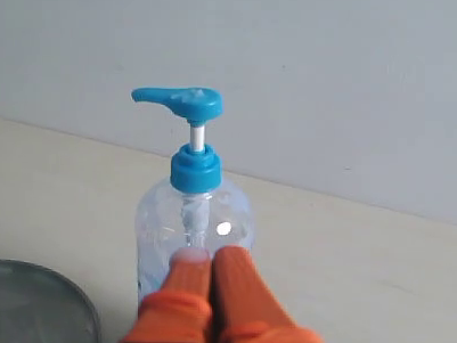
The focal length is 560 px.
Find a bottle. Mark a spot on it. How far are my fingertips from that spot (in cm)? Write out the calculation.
Where the fingertips would meet: pixel (212, 291), depth ≈ 12.0 cm
Bottle: pixel (197, 210), depth ≈ 35.8 cm
Forward = object depth - fingertip depth = 35.8 - 12.0 = 23.8 cm
Right of the fingertips ≈ -0.6 cm
Down from the fingertips ≈ 1.5 cm
Distance = √(forward² + right² + down²) = √(23.8² + (-0.6)² + 1.5²) = 23.9 cm
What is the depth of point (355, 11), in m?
0.572
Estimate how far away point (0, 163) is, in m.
0.751
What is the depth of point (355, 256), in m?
0.585
